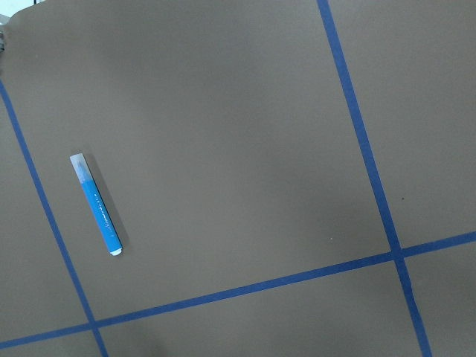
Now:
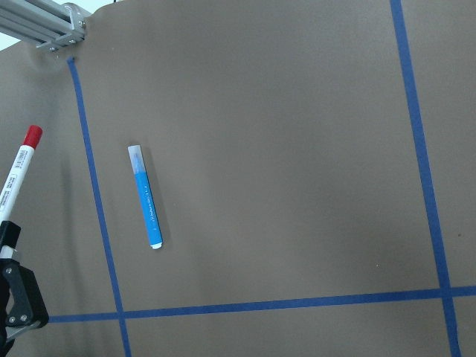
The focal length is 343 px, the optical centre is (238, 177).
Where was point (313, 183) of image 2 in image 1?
[260, 168]
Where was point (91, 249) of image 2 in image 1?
[51, 265]
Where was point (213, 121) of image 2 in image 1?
[153, 119]
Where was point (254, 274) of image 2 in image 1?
[217, 265]
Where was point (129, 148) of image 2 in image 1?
[72, 157]
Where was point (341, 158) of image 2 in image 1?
[283, 140]
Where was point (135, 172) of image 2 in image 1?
[82, 181]
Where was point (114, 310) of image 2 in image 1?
[86, 321]
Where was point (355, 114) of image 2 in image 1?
[290, 95]
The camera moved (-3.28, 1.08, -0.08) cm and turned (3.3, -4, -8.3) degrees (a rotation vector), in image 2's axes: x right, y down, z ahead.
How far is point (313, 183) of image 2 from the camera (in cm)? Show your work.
Same point in image 1: (260, 168)
Lens distortion: small
Corrected for the turn = (260, 168) rotated by (-3.3, 4, 8.3) degrees = (284, 193)
Disparity in x = 284 - 313 = -29 px
Pixels from centre = 284 - 238 = 46 px
Depth = (focal length × move right - pixels from centre × move ahead) / disparity = (343 × (-3.28) - 46 × (-0.08)) / (-29) = (-1125.04 - (-3.68)) / (-29) = -1121.36 / (-29) = 38.7 cm
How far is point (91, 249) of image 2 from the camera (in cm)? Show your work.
Same point in image 1: (51, 265)
Lens distortion: small
Corrected for the turn = (51, 265) rotated by (-3.3, 4, 8.3) degrees = (67, 257)
Disparity in x = 67 - 91 = -24 px
Pixels from centre = 67 - 238 = -171 px
Depth = (focal length × move right - pixels from centre × move ahead) / disparity = (343 × (-3.28) - (-171) × (-0.08)) / (-24) = (-1125.04 - 13.68) / (-24) = -1138.72 / (-24) = 47.4 cm
